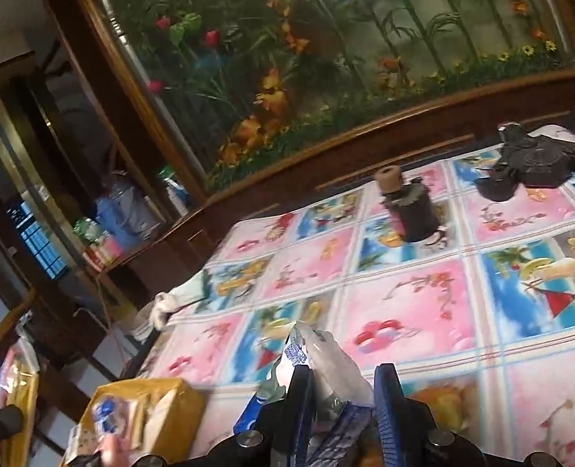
Input: If you measured from the camera, would point (x=86, y=240) or point (x=462, y=118) be closer?
Output: Point (x=462, y=118) sits closer.
Input: Is point (x=459, y=357) further back in the scene than point (x=253, y=87)? True or false?
Output: False.
Input: Give me the range from the camera to point (x=316, y=19). Round it.
Output: I'd estimate 1.10 metres.
Input: Determine whether point (x=479, y=288) is positioned at a distance of less than 0.2 metres from the camera. True or false?
Output: False.
Input: Estimate depth: point (x=215, y=408). Round it.
Output: It's 0.32 metres away.
